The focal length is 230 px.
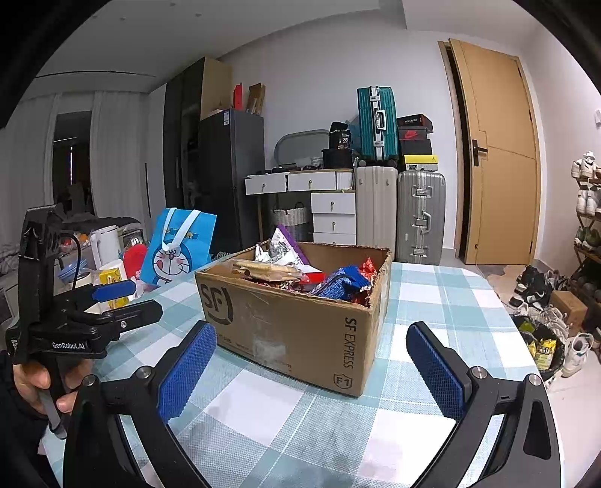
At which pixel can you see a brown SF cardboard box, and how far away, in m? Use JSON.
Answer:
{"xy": [297, 319], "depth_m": 0.207}

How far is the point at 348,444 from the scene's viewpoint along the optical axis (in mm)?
158

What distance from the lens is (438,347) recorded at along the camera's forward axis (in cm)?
8.2

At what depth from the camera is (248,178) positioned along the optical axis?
2.154 m

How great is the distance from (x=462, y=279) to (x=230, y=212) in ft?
7.486

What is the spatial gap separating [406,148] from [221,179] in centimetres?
185.8

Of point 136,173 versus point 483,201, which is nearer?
point 483,201

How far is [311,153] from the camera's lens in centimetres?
229.4

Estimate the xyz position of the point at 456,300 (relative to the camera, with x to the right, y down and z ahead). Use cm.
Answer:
(28.5, 8.1, 38.4)

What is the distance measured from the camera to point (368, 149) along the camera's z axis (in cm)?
174.1

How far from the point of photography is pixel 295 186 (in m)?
2.032

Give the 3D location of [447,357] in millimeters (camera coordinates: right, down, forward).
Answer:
(55, 39, 75)

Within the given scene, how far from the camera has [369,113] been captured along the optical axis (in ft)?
5.331

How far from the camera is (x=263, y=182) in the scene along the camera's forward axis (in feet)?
6.933

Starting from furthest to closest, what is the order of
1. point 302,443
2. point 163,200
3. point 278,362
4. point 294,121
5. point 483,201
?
1. point 163,200
2. point 294,121
3. point 483,201
4. point 278,362
5. point 302,443

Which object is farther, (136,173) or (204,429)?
(136,173)

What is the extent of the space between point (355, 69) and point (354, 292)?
2613 millimetres

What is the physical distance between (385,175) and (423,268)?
4.467ft
